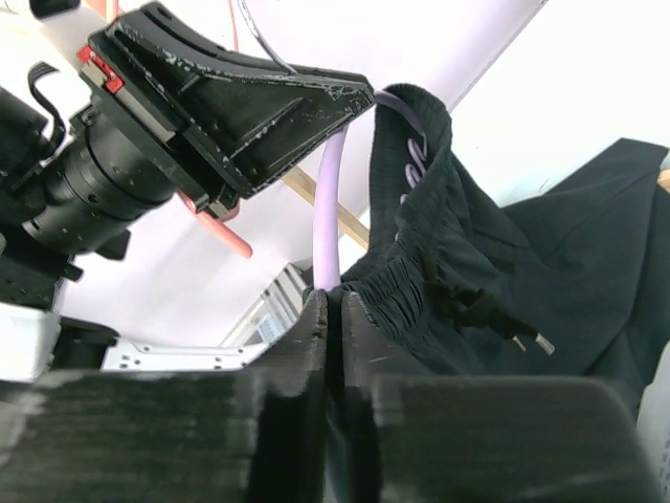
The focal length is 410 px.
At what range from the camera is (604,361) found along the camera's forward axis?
369 millimetres

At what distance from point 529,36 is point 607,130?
27.1cm

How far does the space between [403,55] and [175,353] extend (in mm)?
594

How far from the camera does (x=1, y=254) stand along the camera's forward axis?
236 millimetres

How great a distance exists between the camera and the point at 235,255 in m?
0.75

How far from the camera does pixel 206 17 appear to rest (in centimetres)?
54.9

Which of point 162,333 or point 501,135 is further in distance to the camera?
point 162,333

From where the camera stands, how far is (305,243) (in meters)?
0.81

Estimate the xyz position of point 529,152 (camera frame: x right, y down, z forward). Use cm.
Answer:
(27.1, -14.5, 58.2)

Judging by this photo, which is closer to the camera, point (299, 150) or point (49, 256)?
point (299, 150)

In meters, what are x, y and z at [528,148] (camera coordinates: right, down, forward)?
(0.271, -0.152, 0.586)

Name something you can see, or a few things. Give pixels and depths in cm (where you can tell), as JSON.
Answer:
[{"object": "dark shorts", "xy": [544, 242], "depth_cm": 45.7}, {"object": "hanger", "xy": [331, 199]}]

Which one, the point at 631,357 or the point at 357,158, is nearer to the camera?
the point at 631,357

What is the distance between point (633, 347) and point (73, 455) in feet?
1.48

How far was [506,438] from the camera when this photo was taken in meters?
0.03

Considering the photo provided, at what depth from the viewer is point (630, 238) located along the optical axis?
15.98 inches

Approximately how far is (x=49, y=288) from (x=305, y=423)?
0.29 m

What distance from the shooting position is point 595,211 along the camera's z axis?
0.43 metres
